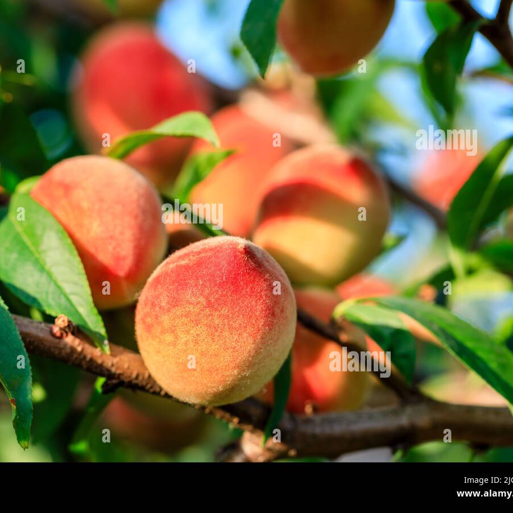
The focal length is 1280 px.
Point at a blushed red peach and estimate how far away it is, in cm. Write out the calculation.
Location: (215, 321)
Edge pixels: (178, 397), (252, 244)
Span in the image = √((252 - 178)² + (397 - 244)²) = 170 px
Real span ≈ 7.2 cm
Distance from the camera = focal length × real span / span in the image = 1280 × 7.2 / 170 = 54.2 cm
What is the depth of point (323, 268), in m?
0.719
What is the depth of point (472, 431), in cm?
66.7
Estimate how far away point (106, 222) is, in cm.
60.1
